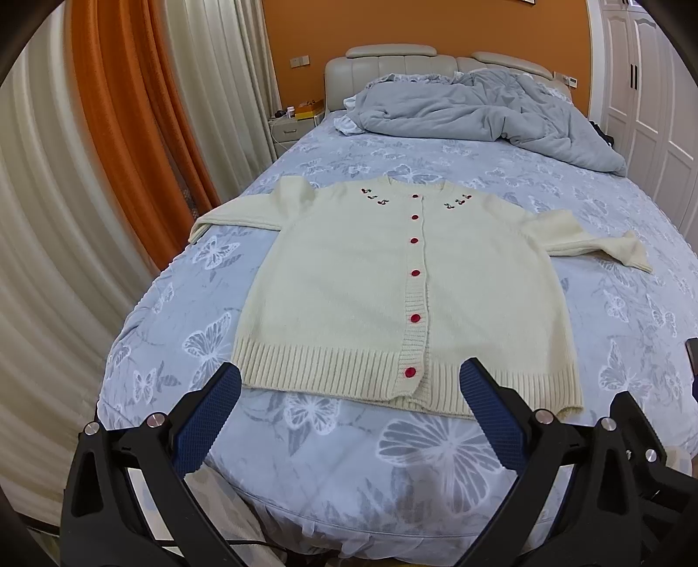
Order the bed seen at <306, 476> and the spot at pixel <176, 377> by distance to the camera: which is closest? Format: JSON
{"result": "bed seen at <306, 476>"}
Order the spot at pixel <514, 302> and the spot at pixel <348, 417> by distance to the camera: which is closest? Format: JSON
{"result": "spot at pixel <348, 417>"}
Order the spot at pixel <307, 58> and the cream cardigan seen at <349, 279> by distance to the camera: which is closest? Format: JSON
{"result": "cream cardigan seen at <349, 279>"}
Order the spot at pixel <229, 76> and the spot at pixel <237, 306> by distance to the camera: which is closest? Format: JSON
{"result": "spot at pixel <237, 306>"}
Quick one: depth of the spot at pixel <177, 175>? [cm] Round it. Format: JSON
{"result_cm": 105}
